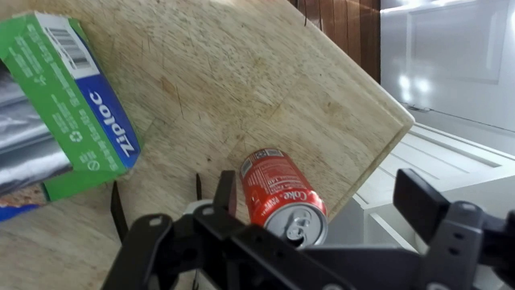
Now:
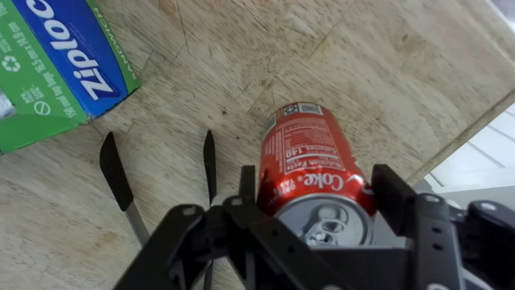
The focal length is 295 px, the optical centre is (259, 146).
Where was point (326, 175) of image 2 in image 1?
[296, 192]
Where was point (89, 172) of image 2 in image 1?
[90, 216]
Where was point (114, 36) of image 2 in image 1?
[126, 109]
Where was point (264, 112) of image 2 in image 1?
[238, 158]
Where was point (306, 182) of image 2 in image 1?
[285, 197]
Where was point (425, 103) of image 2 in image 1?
[346, 145]
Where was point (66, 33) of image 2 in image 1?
[108, 112]
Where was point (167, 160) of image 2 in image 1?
[161, 200]
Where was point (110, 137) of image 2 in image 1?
[115, 185]
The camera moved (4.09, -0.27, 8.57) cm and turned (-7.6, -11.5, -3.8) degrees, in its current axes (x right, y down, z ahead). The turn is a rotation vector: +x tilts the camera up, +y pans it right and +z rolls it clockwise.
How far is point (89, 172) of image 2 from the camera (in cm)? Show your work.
Match in image 1: (90, 216)
Lens distortion: small
Corrected for the turn = (90, 216) rotated by (7.6, 11.5, 3.8) degrees = (161, 163)
Disparity in x = 161 - 89 = 72 px
Pixels from centre = 161 - 259 = -98 px
Depth = (focal length × move right - pixels from centre × move ahead) / disparity = (295 × 4.09 - (-98) × 8.57) / 72 = (1206.55 - (-839.86)) / 72 = 2046.41 / 72 = 28.4 cm
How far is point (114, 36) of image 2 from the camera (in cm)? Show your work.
Match in image 1: (126, 109)
Lens distortion: small
Corrected for the turn = (126, 109) rotated by (7.6, 11.5, 3.8) degrees = (194, 65)
Disparity in x = 194 - 114 = 80 px
Pixels from centre = 194 - 259 = -65 px
Depth = (focal length × move right - pixels from centre × move ahead) / disparity = (295 × 4.09 - (-65) × 8.57) / 80 = (1206.55 - (-557.05)) / 80 = 1763.6 / 80 = 22.0 cm
